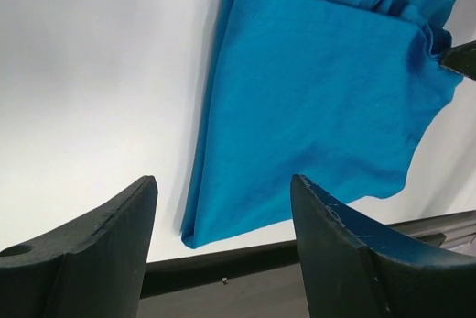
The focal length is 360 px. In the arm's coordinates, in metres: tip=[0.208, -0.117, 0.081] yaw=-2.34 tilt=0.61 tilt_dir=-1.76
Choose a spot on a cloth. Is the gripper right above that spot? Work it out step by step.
Cloth: at (328, 83)
Spot straight below the gripper: (151, 106)
Error right in the image ~ 0.128 m
Error up in the image ~ -0.010 m, ignoring height (the point only appears above the landing spot because of the viewpoint)
Image right, in the arm's axes = (cos(yaw), sin(yaw)) = (cos(-2.34), sin(-2.34)) = (-0.696, -0.718)
Image up, in the arm's axes = (-sin(yaw), cos(yaw)) = (0.718, -0.696)
Move = error right * image right + error up * image up = 0.128 * (-0.696, -0.718) + (-0.010) * (0.718, -0.696) = (-0.096, -0.085) m
New position = tip + move = (0.208, -0.117) + (-0.096, -0.085) = (0.112, -0.202) m
Distance to move = sqrt((-0.096)**2 + (-0.085)**2) = 0.128 m
Lined up (within 0.02 m)? 0.128 >= 0.02, so no
